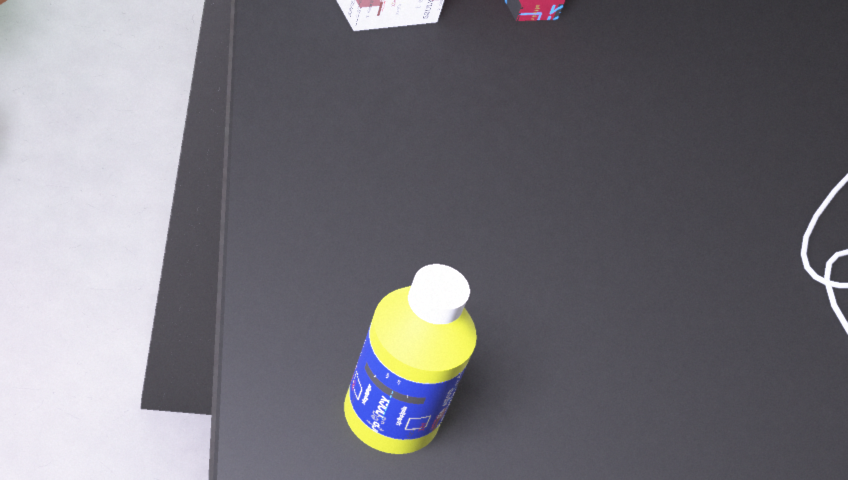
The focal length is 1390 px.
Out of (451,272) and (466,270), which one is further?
(466,270)

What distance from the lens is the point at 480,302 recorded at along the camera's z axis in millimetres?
888

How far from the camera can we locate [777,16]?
118.3 cm

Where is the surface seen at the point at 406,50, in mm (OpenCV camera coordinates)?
(-13, -141, 1035)

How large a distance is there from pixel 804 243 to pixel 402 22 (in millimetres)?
338

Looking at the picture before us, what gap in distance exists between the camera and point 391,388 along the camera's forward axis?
2.474ft

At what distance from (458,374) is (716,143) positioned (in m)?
0.387

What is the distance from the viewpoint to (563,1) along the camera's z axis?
42.92 inches

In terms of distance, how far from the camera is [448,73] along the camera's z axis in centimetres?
102.9

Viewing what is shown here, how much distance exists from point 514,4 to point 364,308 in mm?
339

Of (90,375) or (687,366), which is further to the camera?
(90,375)

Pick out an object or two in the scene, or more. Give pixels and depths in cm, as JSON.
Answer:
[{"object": "bottle", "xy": [411, 362], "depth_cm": 73.6}]

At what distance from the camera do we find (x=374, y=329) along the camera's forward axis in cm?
74.8

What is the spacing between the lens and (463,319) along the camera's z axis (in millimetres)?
744

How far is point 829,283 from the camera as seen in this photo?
973 mm

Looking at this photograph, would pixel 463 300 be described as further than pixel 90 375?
No

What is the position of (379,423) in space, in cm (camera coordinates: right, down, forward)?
(-2.5, 10.3, 77.8)

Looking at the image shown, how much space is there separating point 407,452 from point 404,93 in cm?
30.7
